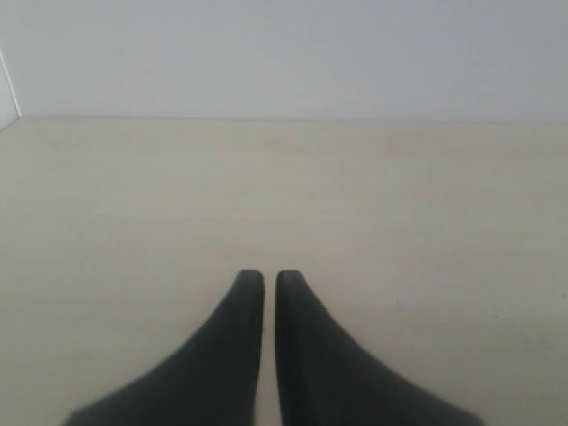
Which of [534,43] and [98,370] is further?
[534,43]

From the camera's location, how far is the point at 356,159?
1.935ft

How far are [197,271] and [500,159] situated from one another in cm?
38.9

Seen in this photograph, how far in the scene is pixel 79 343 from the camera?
0.36 m

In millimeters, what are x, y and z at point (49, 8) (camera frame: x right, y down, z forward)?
(-315, -275, 631)

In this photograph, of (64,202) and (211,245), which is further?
(64,202)

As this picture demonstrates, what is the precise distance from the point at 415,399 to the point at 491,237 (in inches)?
16.76

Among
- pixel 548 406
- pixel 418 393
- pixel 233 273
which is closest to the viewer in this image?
pixel 418 393

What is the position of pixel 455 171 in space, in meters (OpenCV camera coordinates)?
(0.200, -0.049, 0.558)

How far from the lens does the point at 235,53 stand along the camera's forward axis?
2.118ft

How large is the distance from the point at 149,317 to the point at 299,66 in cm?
41.2

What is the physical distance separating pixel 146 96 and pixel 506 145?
500 millimetres

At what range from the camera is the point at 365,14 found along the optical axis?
0.60 meters

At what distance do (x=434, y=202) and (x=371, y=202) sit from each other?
65 mm

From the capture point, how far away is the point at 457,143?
0.62 metres

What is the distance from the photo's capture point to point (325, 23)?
2.010 feet

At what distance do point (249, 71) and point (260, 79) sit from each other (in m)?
0.02

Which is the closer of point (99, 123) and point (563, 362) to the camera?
point (563, 362)

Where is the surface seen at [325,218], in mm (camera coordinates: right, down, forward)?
(42, 6, 484)

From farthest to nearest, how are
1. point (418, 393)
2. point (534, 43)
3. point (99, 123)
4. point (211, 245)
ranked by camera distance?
point (99, 123) > point (534, 43) > point (211, 245) > point (418, 393)

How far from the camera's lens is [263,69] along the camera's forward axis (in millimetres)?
655

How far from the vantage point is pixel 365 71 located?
25.42 inches

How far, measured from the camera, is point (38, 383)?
331mm
